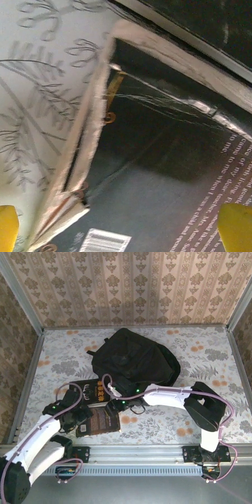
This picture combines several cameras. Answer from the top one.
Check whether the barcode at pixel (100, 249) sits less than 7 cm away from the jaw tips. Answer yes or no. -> Yes
